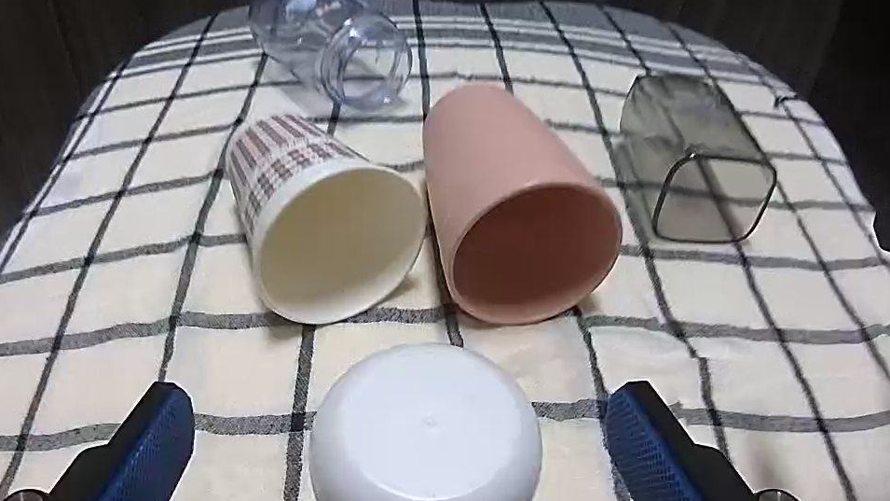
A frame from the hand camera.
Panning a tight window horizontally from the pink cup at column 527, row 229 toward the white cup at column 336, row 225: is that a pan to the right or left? Left.
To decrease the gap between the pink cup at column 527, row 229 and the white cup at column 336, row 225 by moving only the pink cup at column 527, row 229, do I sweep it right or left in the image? Left.
